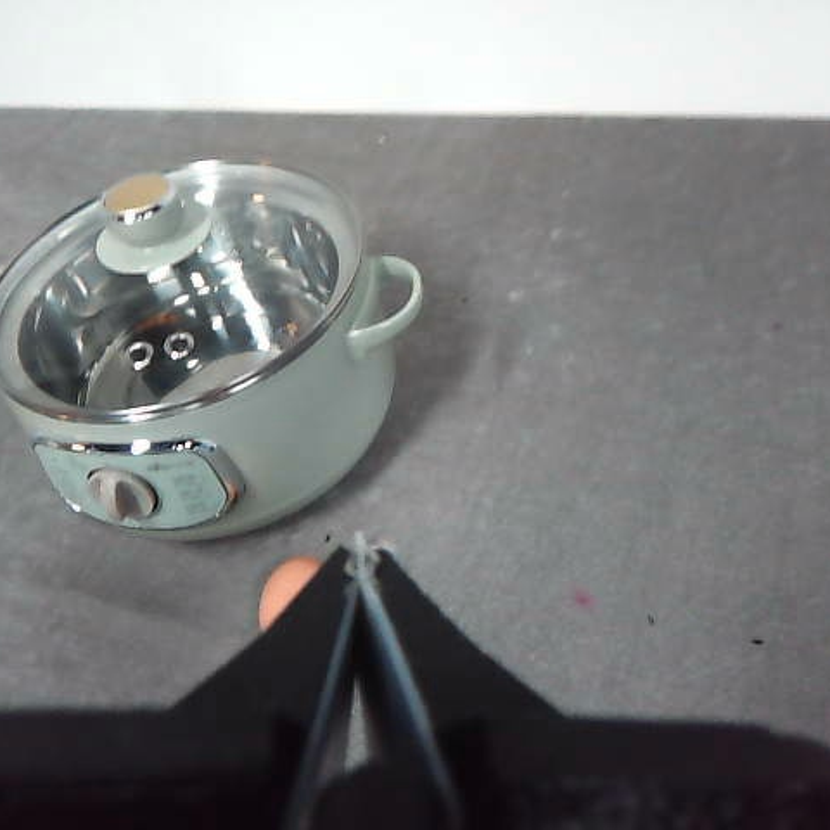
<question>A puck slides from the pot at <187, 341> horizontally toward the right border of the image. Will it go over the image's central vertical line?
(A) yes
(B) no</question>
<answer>(A)</answer>
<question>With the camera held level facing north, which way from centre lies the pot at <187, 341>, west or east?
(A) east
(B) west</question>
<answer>(B)</answer>
